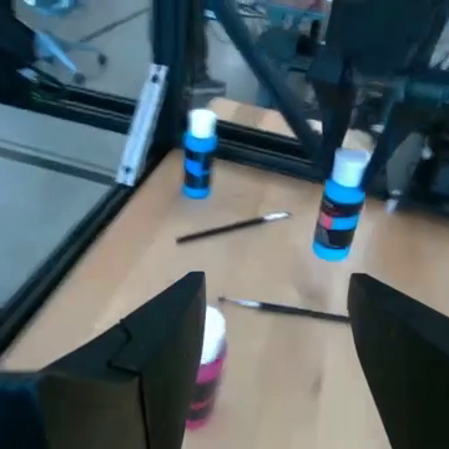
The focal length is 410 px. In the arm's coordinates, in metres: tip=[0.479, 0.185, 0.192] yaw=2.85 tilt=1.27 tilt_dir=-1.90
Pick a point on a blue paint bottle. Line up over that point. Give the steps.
Blue paint bottle: pixel (338, 205)
Spot straight below the gripper: below the image
Error right in the image ≈ 0.074 m
Error up in the image ≈ 0.183 m
Image right, in the arm's axes = (cos(yaw), sin(yaw)) = (cos(2.85), sin(2.85)) = (-0.958, 0.287)
Image up, in the arm's axes = (-sin(yaw), cos(yaw)) = (-0.287, -0.958)
Move = error right · image right + error up · image up = 0.074 · (-0.958, 0.287) + 0.183 · (-0.287, -0.958) = (-0.123, -0.154) m
New position = tip + move = (0.479, 0.185) + (-0.123, -0.154) = (0.356, 0.031) m
Length of the move = √((-0.123)² + (-0.154)²) = 0.197 m
Lined up before moving (within 0.02 m)? 0.197 ≥ 0.02, so no
